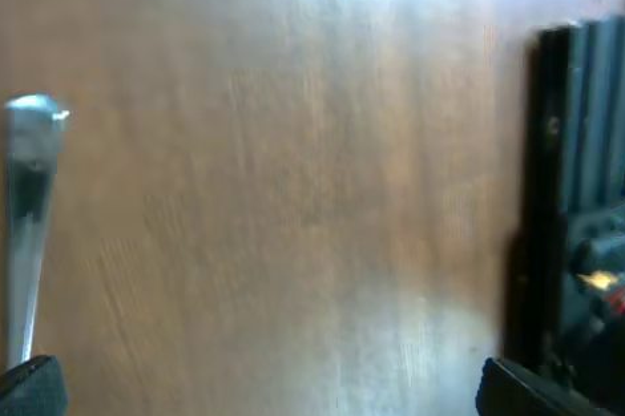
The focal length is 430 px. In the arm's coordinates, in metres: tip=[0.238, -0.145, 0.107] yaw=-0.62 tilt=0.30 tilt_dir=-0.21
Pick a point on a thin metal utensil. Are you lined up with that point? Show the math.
Thin metal utensil: pixel (37, 116)
Going straight down, the gripper lands at: (199, 221)
Error right in the picture ~ -0.062 m
Error up in the picture ~ 0.049 m
Picture right, in the arm's axes = (cos(yaw), sin(yaw)) = (cos(-0.62), sin(-0.62)) = (0.814, -0.581)
Picture up, in the arm's axes = (-sin(yaw), cos(yaw)) = (0.581, 0.814)
Move = error right * picture right + error up * picture up = -0.062 * (0.814, -0.581) + 0.049 * (0.581, 0.814) = (-0.022, 0.076) m
New position = tip + move = (0.238, -0.145) + (-0.022, 0.076) = (0.216, -0.069) m
Distance to move = sqrt((-0.022)**2 + 0.076**2) = 0.079 m
Lined up (within 0.02 m)? 0.079 >= 0.02, so no
